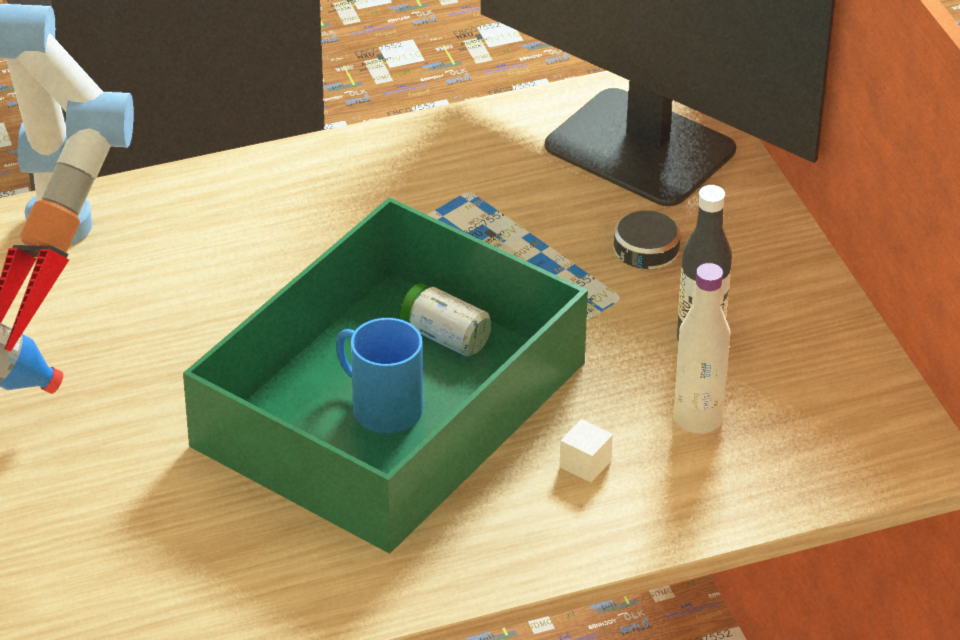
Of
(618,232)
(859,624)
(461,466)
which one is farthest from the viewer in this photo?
(859,624)

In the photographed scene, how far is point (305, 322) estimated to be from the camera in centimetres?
353.8

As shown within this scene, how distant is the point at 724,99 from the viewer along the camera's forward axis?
371.4cm

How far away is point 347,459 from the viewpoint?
10.673 ft

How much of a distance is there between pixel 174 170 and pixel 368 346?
0.51m

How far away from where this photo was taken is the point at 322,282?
3533mm

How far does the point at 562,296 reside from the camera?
11.469 ft

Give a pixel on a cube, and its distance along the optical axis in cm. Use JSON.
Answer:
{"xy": [586, 450], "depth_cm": 337.3}

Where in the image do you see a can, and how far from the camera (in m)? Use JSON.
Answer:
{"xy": [647, 240], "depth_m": 3.673}

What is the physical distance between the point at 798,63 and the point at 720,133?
29.8 cm

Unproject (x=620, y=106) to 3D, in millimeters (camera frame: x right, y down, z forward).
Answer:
(191, -291, 3922)

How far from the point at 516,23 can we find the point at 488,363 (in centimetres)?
56.4

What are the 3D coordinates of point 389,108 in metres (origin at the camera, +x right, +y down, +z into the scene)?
(-0.169, -0.396, 5.386)

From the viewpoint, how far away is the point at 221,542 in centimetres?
331.9

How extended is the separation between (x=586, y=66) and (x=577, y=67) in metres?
0.02

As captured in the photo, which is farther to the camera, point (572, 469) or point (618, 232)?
point (618, 232)

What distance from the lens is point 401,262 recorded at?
3647 mm

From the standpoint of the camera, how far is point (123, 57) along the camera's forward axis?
4.49m

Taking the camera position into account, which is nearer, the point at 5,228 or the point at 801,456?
the point at 801,456
